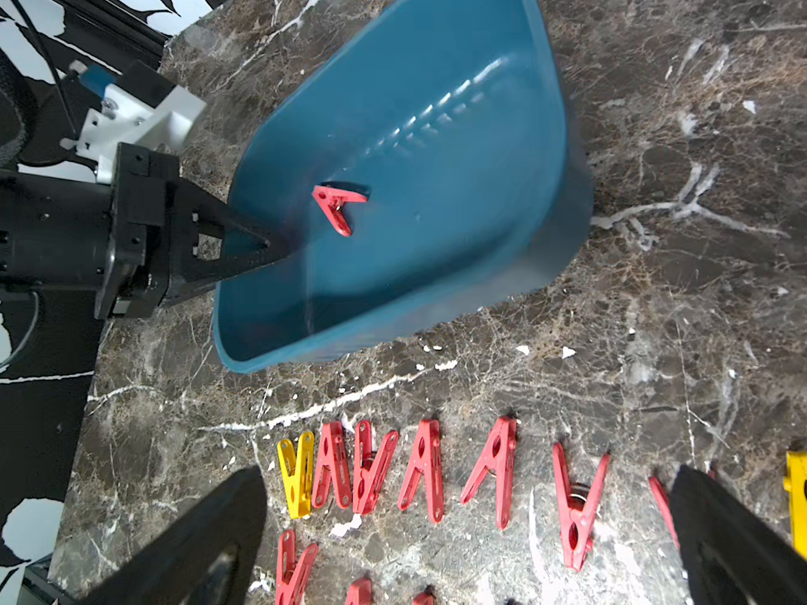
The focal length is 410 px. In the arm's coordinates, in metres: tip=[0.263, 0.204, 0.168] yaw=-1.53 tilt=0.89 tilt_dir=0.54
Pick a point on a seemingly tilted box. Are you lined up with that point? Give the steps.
Seemingly tilted box: pixel (456, 65)
Spot straight below the gripper: (614, 426)
Error right in the picture ≈ -0.062 m
Error up in the picture ≈ 0.197 m
Picture right, in the arm's axes = (cos(yaw), sin(yaw)) = (cos(-1.53), sin(-1.53)) = (0.041, -0.999)
Picture up, in the arm's axes = (-sin(yaw), cos(yaw)) = (0.999, 0.041)
Move = error right · picture right + error up · picture up = -0.062 · (0.041, -0.999) + 0.197 · (0.999, 0.041) = (0.194, 0.070) m
New position = tip + move = (0.263, 0.204) + (0.194, 0.070) = (0.457, 0.274) m
Distance to move = √(0.194² + 0.070²) = 0.206 m
Lined up (within 0.02 m)? 0.206 ≥ 0.02, so no
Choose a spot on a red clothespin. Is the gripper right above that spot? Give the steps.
Red clothespin: pixel (338, 207)
Spot straight below the gripper: (614, 426)
Error right in the picture ≈ -0.181 m
Error up in the picture ≈ 0.140 m
Picture right, in the arm's axes = (cos(yaw), sin(yaw)) = (cos(-1.53), sin(-1.53)) = (0.041, -0.999)
Picture up, in the arm's axes = (-sin(yaw), cos(yaw)) = (0.999, 0.041)
Move = error right · picture right + error up · picture up = -0.181 · (0.041, -0.999) + 0.140 · (0.999, 0.041) = (0.132, 0.187) m
New position = tip + move = (0.263, 0.204) + (0.132, 0.187) = (0.395, 0.391) m
Distance to move = √(0.132² + 0.187²) = 0.229 m
Lined up (within 0.02 m)? 0.229 ≥ 0.02, so no
